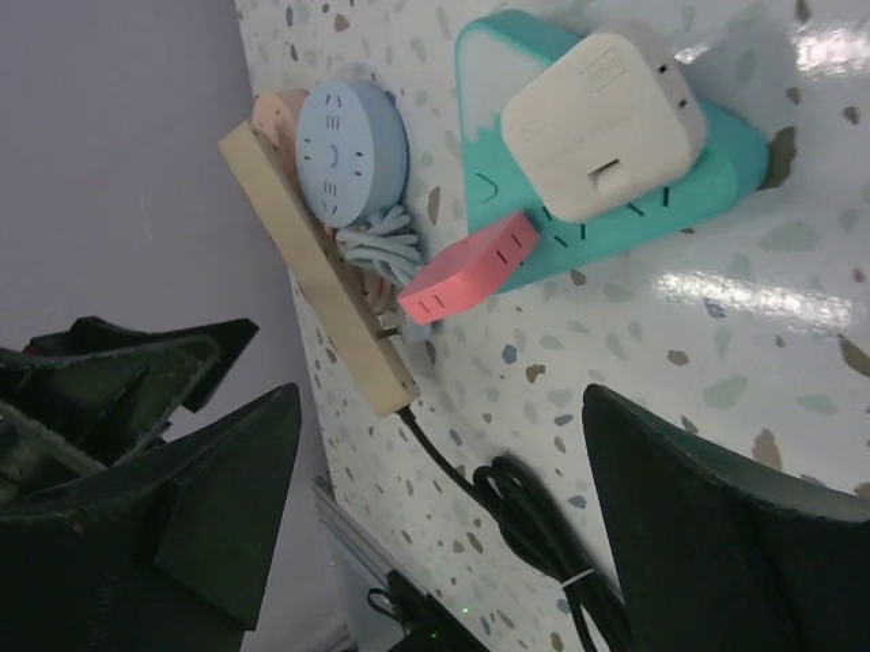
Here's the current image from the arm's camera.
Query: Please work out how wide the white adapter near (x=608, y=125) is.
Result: I'd estimate 6.6 cm.
